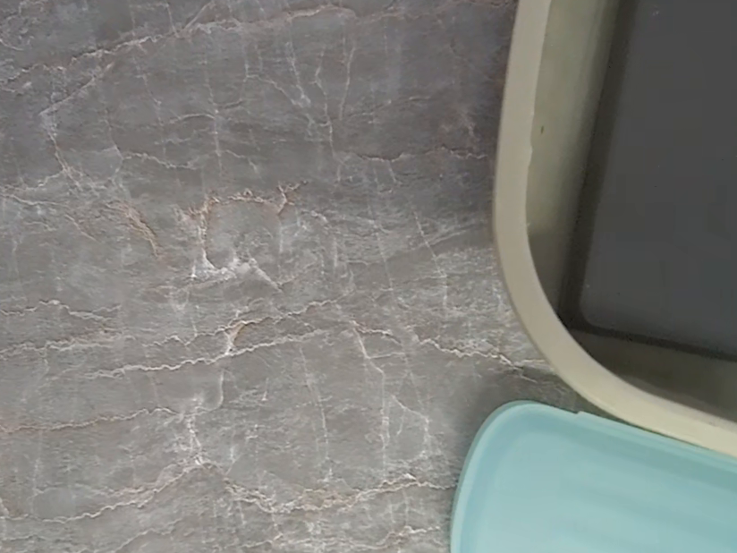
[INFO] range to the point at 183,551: 23.5 cm
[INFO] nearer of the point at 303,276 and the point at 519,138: The point at 519,138
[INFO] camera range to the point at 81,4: 25.8 cm
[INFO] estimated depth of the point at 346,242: 24.3 cm
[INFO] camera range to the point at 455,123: 24.4 cm
